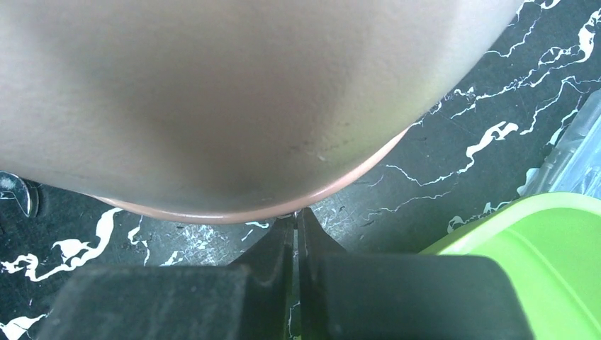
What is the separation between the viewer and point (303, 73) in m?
0.072

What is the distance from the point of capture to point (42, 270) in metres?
0.215

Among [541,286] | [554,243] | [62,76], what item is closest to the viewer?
[62,76]

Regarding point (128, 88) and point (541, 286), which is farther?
point (541, 286)

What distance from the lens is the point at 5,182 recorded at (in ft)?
0.708

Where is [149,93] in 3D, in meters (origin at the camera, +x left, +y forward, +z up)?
(0.032, 0.065, 0.017)

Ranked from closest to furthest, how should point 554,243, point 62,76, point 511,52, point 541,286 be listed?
point 62,76 → point 554,243 → point 541,286 → point 511,52

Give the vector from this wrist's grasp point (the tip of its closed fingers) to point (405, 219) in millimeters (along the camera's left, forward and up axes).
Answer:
(-83, 89, -17)

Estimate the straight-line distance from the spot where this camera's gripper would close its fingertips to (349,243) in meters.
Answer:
0.099

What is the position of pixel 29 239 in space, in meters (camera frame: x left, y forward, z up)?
(0.193, 0.216, -0.047)

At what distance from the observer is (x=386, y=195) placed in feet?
0.785

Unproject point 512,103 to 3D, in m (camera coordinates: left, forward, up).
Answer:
(-0.178, 0.256, 0.058)

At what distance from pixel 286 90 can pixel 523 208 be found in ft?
0.514

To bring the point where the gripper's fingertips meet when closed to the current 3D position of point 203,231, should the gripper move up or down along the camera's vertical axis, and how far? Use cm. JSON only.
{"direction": "down", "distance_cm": 2.4}

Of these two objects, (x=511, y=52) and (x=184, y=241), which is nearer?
(x=184, y=241)

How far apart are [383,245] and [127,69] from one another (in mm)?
214

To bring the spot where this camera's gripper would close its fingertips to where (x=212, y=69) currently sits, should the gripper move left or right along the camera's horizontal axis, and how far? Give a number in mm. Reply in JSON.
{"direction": "left", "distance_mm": 17}

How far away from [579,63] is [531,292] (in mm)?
201

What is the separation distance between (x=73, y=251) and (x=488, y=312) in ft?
0.867

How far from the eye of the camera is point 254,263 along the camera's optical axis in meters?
0.078

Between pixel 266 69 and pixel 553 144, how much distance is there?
288 millimetres

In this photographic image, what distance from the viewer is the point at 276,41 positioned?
0.214 feet

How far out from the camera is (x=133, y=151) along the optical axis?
7.3 centimetres

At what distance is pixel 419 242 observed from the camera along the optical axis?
0.237m

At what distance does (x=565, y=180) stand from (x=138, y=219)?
31.9 cm

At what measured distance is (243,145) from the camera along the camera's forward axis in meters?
0.081
